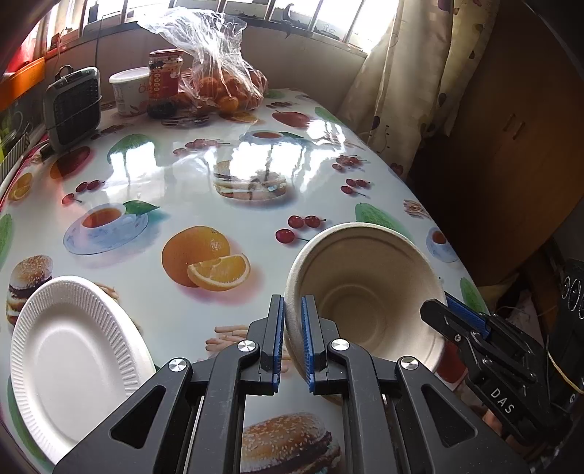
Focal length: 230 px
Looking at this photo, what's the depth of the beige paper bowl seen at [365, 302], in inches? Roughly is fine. about 7 in
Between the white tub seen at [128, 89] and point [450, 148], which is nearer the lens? the white tub seen at [128, 89]
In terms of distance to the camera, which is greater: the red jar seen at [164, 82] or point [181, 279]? the red jar seen at [164, 82]
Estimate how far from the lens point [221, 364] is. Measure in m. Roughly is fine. about 0.07 m
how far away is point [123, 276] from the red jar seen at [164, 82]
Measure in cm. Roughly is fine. about 34 cm
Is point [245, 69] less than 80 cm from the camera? yes
